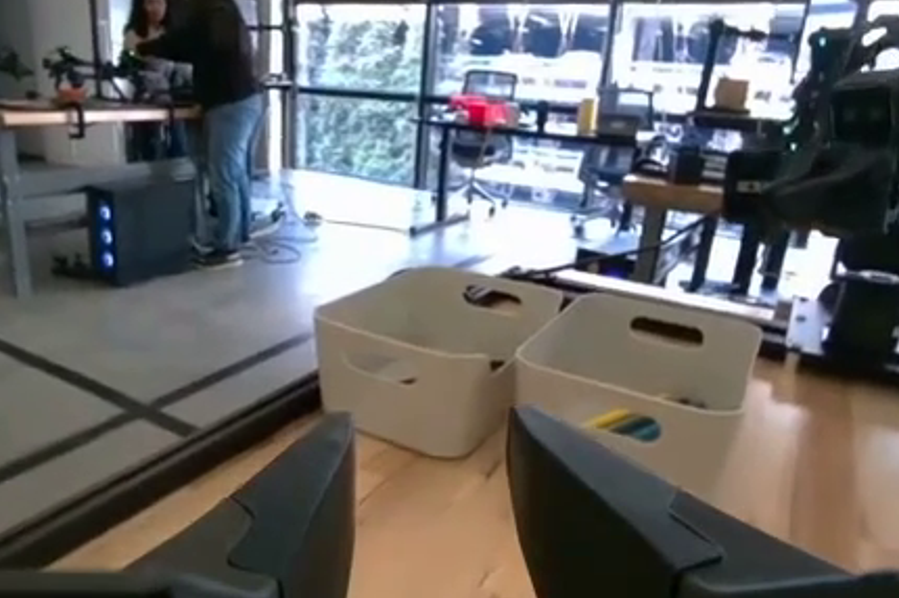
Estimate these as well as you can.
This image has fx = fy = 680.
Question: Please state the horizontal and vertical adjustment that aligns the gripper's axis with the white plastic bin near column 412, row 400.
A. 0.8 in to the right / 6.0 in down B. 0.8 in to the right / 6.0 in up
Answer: A

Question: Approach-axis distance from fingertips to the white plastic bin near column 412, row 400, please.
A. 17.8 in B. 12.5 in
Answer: B

